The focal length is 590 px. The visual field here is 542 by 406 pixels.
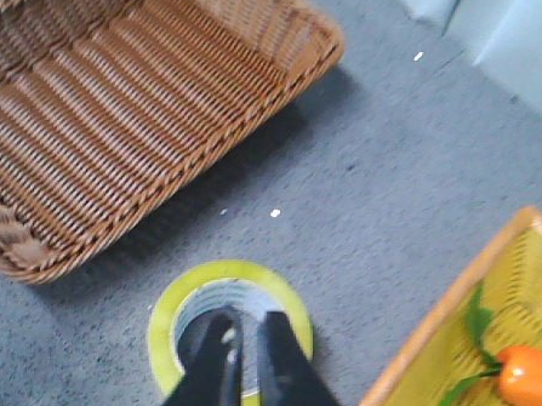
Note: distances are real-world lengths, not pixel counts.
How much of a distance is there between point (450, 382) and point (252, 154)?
0.242m

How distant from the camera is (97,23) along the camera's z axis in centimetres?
56.4

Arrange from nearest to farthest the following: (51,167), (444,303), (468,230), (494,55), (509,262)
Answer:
(444,303)
(509,262)
(51,167)
(468,230)
(494,55)

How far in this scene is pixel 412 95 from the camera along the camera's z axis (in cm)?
58.5

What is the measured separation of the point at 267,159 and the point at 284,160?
1.5cm

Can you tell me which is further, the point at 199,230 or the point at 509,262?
the point at 199,230

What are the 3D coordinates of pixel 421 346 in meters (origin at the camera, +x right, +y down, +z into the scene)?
(0.095, 0.090, 0.384)

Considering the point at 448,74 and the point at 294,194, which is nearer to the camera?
the point at 294,194

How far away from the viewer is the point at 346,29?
0.620 meters

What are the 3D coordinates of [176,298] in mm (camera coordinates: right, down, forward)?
(-65, 66, 405)

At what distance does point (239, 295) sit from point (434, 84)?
12.01 inches

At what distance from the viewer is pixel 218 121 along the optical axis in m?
0.525

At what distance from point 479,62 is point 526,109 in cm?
6.6

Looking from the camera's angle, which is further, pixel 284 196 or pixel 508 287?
pixel 284 196

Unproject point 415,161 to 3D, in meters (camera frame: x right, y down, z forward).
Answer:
(0.130, -0.037, 0.544)

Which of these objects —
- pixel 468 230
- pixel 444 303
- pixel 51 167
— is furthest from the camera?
pixel 468 230

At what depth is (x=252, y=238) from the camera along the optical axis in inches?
19.16

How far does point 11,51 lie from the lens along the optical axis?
0.514 m

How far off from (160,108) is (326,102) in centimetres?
15.8

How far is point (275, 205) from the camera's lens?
50.5 cm

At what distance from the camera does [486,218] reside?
52.1 centimetres

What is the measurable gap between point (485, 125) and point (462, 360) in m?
0.240

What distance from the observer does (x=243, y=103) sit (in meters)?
0.539
